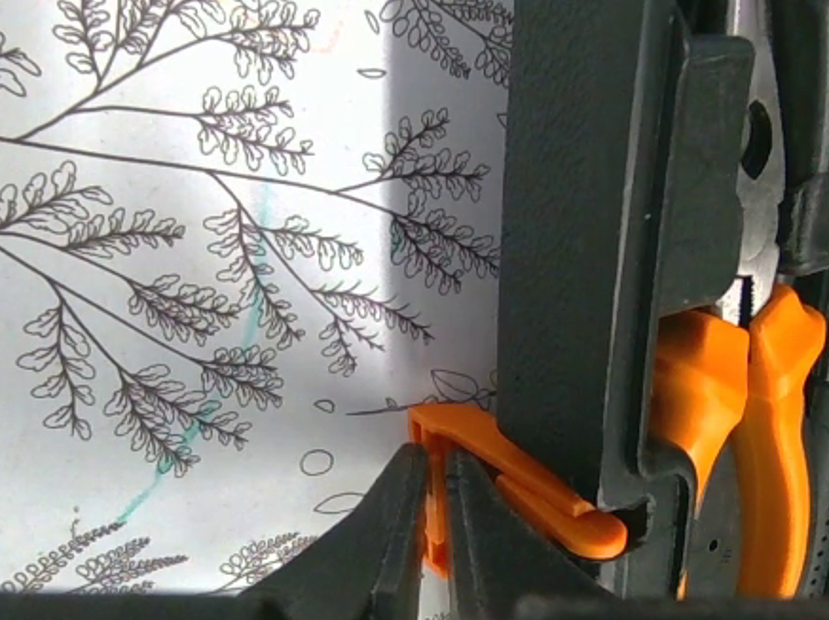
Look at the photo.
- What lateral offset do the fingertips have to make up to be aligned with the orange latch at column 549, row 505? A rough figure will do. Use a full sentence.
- Lining my fingers up with the orange latch at column 549, row 505 takes a sideways move of 2 cm to the right.
